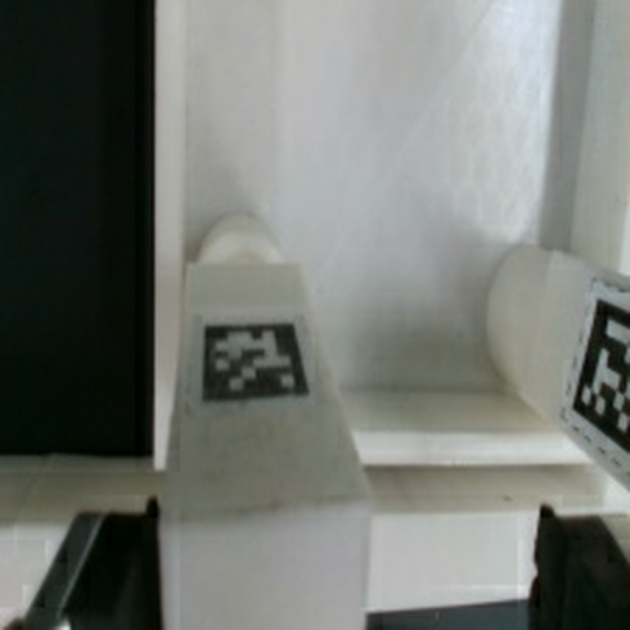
<question>Check: pixel (307,437) nearer than 10 cm to camera?</question>
<answer>yep</answer>
<question>Camera-to-pixel (201,229) range?</question>
<answer>15.3 cm</answer>
<question>What's the range from the camera to pixel (63,215)?</question>
<answer>14.5 cm</answer>
<question>How far back from the lens is pixel (530,490)?</question>
<answer>16.6 cm</answer>
